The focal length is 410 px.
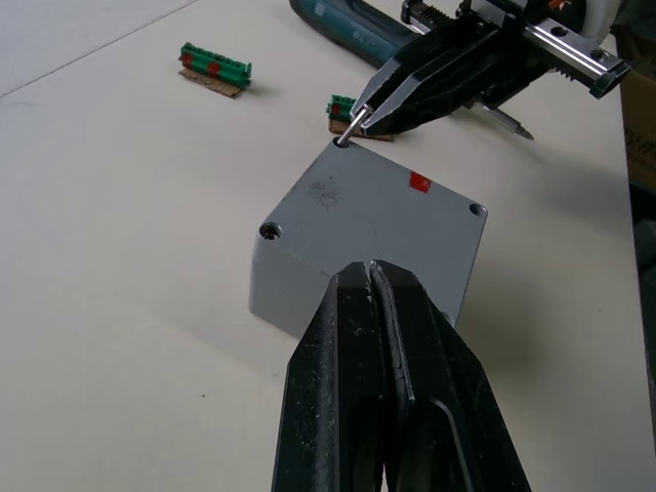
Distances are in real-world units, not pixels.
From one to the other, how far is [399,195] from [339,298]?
10.4 centimetres

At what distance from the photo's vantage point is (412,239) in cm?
15.8

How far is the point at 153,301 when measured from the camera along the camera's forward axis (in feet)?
0.586

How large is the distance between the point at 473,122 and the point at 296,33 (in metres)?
0.165

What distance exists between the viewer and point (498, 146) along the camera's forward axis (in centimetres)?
31.2

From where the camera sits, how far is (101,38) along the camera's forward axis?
0.919ft

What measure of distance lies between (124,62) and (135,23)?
5.2 cm

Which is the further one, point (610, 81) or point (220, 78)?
point (220, 78)

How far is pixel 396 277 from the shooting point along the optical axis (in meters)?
0.080

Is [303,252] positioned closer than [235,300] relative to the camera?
Yes

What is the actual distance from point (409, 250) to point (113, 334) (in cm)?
12.6

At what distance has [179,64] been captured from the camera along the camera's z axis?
28.3 cm

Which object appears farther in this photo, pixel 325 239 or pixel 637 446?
pixel 637 446

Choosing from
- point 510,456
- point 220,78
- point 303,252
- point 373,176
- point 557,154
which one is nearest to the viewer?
point 510,456

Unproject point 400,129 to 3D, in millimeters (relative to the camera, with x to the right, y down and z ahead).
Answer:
(32, -52, 180)

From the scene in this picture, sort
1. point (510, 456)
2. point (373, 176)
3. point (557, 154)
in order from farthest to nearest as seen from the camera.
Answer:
1. point (557, 154)
2. point (373, 176)
3. point (510, 456)

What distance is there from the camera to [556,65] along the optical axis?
0.162 meters

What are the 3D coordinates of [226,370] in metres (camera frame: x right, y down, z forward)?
(-0.043, 0.052, 0.168)

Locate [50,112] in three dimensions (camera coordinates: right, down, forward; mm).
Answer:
(-161, -78, 231)

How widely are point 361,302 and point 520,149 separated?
29.6cm

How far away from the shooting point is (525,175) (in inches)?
11.72

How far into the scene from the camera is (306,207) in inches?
6.17
